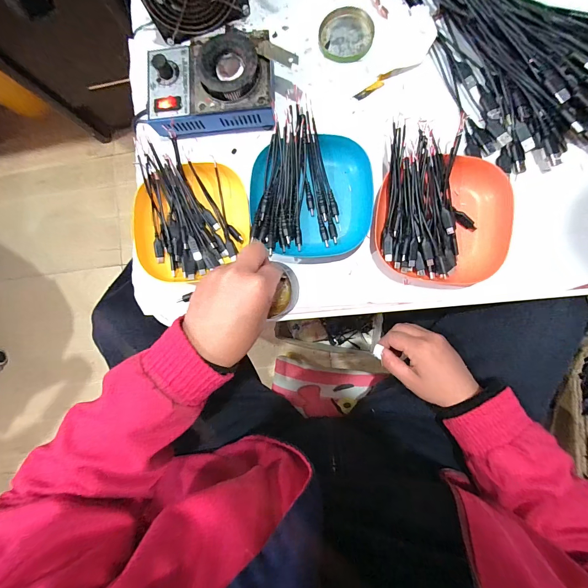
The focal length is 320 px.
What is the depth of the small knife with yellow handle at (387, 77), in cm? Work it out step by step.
Edge pixels: (357, 100), (416, 64)
Real size ≈ 8.5 cm
Size in the image = √((416 - 357)² + (100 - 64)²) = 69 px
Distance = focal length × real size / size in the image = 320 × 8.5 / 69 = 39.4 cm
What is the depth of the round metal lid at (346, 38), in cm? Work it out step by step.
Edge pixels: (345, 6), (345, 63)
Real size ≈ 7.1 cm
Size in the image = 63 - 6 = 57 px
Distance = focal length × real size / size in the image = 320 × 7.1 / 57 = 39.9 cm
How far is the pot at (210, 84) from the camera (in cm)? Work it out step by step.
Edge pixels: (147, 86), (274, 86)
Real size ≈ 15.3 cm
Size in the image = 274 - 147 = 127 px
Distance = focal length × real size / size in the image = 320 × 15.3 / 127 = 38.6 cm
